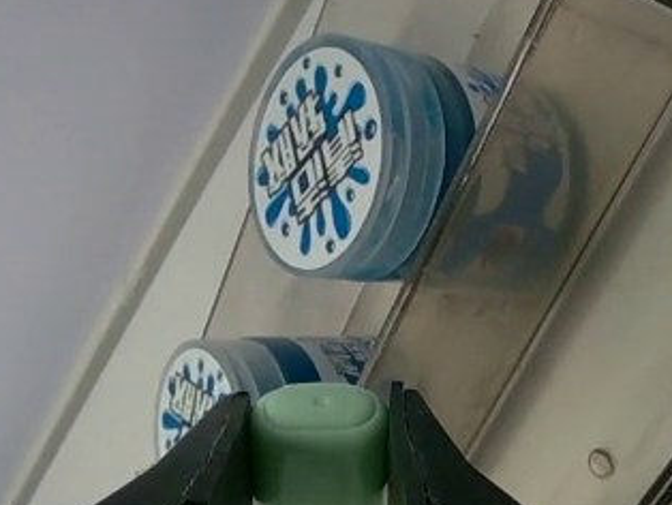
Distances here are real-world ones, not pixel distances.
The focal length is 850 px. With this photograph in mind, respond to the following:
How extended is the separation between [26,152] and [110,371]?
0.162m

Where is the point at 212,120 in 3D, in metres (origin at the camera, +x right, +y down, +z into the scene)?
(-0.064, -0.068, 0.446)

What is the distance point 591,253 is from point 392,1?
143 mm

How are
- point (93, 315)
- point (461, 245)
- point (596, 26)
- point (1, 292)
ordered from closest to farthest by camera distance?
1. point (596, 26)
2. point (461, 245)
3. point (1, 292)
4. point (93, 315)

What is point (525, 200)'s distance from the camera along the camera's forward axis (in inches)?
8.88

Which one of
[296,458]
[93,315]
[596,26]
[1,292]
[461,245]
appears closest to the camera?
[296,458]

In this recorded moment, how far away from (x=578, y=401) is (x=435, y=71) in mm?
99

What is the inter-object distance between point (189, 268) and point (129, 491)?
354 millimetres

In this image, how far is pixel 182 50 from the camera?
0.405 meters

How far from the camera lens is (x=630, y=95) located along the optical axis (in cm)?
21.6

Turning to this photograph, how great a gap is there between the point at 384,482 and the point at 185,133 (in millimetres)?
332

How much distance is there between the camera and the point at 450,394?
25.0 cm

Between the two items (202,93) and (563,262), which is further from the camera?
(202,93)

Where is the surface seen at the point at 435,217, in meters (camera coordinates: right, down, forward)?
(0.024, -0.008, 0.208)

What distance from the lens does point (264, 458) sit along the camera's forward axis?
0.138 metres

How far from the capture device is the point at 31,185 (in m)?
0.436

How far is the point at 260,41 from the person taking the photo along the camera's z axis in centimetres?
41.5

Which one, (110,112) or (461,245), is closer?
(461,245)

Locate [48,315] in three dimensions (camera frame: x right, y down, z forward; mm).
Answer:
(-176, 39, 520)

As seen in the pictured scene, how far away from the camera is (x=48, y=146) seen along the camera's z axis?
0.421m

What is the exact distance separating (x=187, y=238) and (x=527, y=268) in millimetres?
253

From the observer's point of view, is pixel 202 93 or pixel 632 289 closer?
pixel 632 289

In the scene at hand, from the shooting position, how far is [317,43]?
0.229 metres
